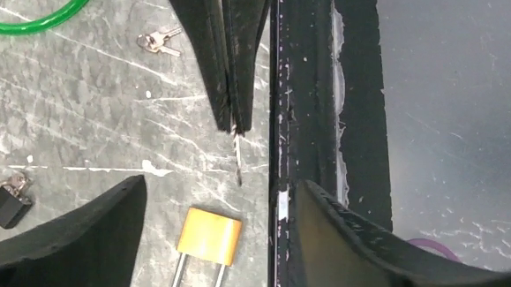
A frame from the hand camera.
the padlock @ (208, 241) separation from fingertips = 23.6 centimetres
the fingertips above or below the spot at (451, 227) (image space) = above
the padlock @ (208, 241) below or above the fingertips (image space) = below
